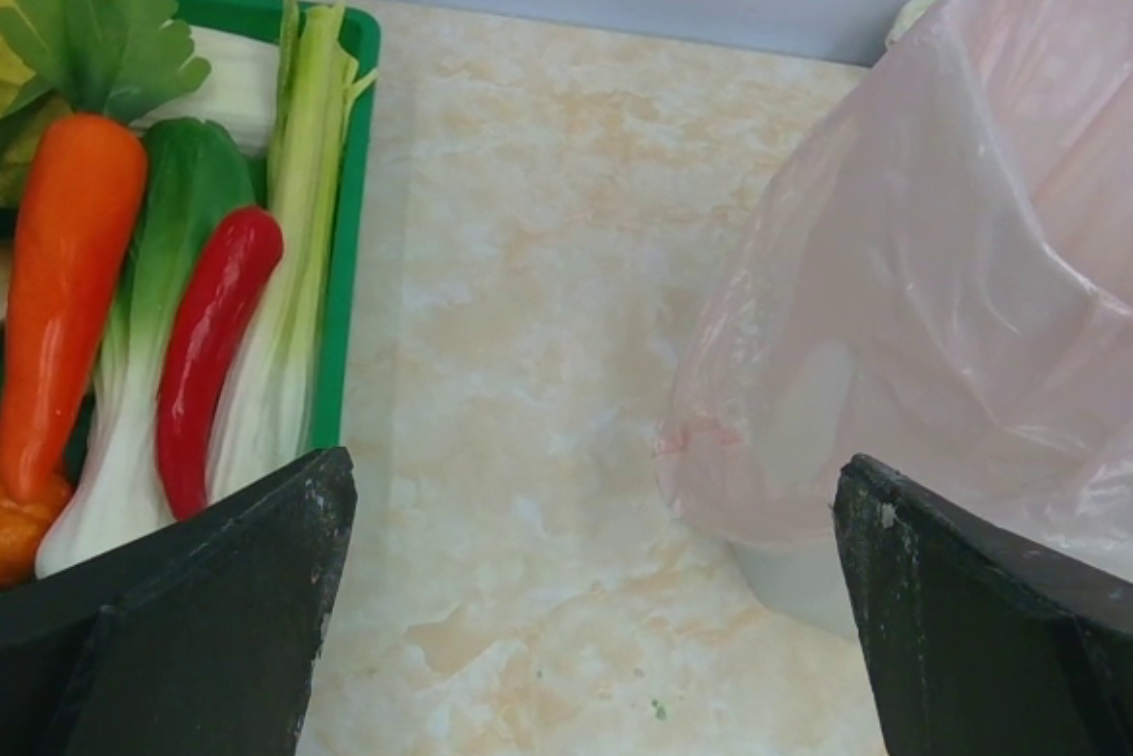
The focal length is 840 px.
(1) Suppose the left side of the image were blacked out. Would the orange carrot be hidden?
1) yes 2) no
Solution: 1)
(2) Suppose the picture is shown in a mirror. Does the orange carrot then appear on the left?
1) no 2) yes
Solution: 1)
